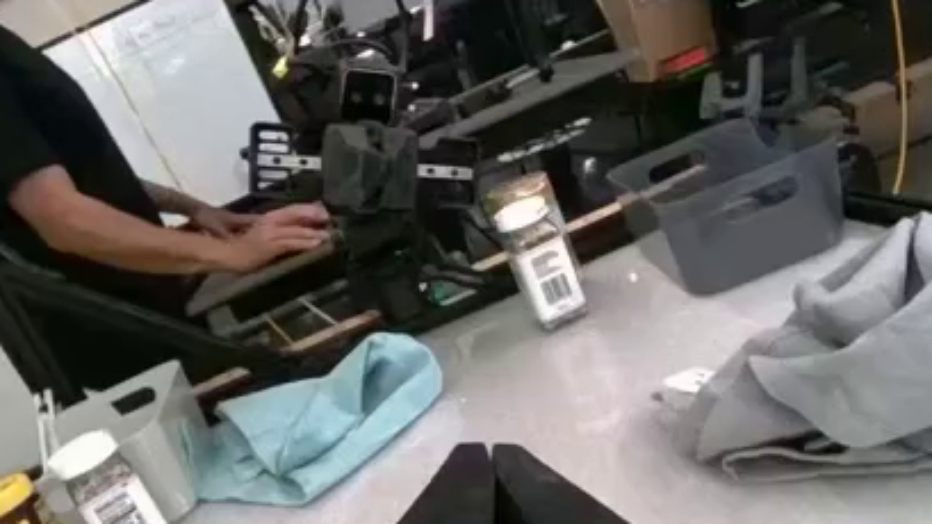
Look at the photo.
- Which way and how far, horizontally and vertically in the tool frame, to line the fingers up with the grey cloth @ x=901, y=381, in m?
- The gripper should go 0.182 metres right and 0.062 metres down.
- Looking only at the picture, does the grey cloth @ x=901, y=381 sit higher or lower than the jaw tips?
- The grey cloth @ x=901, y=381 is higher in the picture.
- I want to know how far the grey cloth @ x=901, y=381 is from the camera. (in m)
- Somewhere near 0.298 metres.
